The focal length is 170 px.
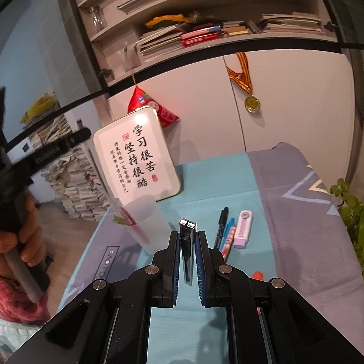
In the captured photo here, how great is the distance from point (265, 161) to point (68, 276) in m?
1.444

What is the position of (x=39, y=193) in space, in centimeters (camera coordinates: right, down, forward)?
(-251.5, 15.0, 225.8)

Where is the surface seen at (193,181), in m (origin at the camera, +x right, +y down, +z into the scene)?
(0.030, -0.001, 0.469)

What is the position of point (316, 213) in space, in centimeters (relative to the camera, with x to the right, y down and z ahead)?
(25.2, 5.7, 24.9)

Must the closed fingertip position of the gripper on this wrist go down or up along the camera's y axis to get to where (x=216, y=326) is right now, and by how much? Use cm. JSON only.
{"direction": "down", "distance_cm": 15.2}

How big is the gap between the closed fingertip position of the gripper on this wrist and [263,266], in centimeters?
17.6

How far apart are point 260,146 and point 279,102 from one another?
202mm

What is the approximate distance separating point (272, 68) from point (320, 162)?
46.1 cm

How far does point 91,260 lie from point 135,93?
0.583 metres

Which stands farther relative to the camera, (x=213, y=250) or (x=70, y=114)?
(x=70, y=114)

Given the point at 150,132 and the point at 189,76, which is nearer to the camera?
the point at 150,132

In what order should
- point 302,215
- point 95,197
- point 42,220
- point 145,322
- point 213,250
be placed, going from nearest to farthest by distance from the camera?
point 145,322
point 213,250
point 302,215
point 95,197
point 42,220

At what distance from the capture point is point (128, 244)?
1.171ft

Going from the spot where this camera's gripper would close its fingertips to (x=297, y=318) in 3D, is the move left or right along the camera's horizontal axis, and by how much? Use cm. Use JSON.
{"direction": "right", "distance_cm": 4.3}

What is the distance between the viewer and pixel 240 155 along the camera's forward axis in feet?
1.627

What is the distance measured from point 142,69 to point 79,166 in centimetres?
78.7

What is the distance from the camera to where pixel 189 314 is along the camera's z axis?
19.7 centimetres

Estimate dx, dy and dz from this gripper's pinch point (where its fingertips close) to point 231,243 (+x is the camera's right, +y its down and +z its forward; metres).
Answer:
(0.081, 0.063, 0.150)

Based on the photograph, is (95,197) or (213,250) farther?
(95,197)

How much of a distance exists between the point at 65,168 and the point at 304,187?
4.706ft

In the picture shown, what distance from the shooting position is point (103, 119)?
681 millimetres

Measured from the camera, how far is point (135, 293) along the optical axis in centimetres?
5.9

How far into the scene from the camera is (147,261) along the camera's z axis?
304mm

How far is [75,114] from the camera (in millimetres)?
674

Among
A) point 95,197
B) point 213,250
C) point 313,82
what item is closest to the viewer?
point 213,250

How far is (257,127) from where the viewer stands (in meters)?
0.603

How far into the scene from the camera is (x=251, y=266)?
23.0cm
